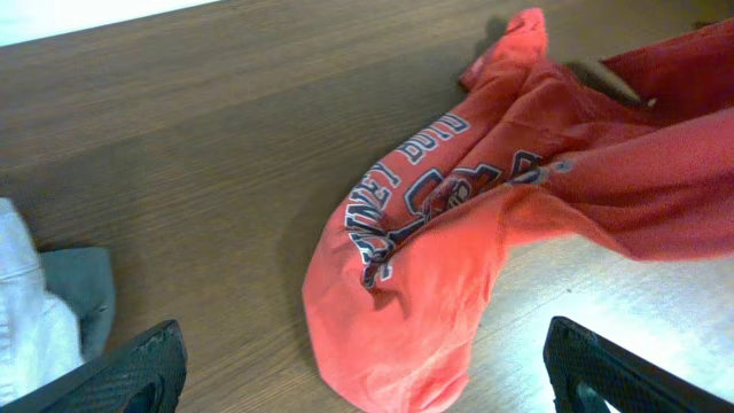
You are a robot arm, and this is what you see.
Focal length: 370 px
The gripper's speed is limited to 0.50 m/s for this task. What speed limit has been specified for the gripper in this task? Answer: 0.50 m/s
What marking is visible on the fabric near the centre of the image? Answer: It bears dark navy lettering with pale outlines.
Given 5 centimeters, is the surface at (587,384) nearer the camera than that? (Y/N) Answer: N
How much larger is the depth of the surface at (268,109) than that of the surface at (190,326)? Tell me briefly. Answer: Something like 8.4 centimeters.
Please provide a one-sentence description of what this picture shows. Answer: A crumpled red garment lies on a brown wooden surface between two gripper fingers, with white and dark folded fabric at the left edge.
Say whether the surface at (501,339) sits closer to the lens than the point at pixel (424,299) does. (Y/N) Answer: N
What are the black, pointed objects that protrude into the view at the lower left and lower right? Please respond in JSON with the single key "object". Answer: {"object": "gripper fingers"}
